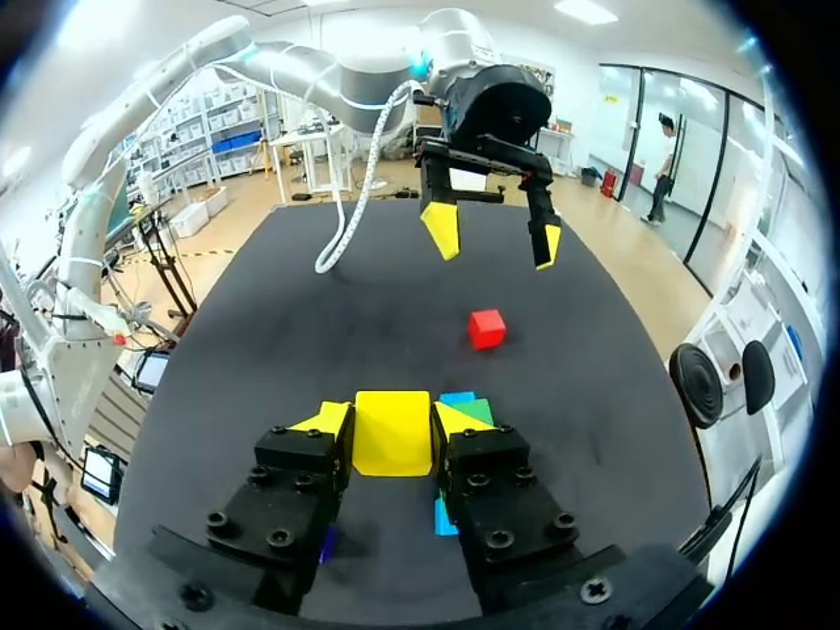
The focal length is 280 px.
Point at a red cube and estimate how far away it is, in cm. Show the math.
Position in the image: (486, 328)
Opposite edges: (485, 311), (489, 347)
Span in the image = sqrt((489 - 485)**2 + (347 - 311)**2) = 36 px
True span ~ 3.9 cm
Depth = focal length * true span / span in the image = 280 * 3.9 / 36 = 30.3 cm
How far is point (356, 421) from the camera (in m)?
0.099
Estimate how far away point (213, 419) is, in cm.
21.9
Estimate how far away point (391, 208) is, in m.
0.551
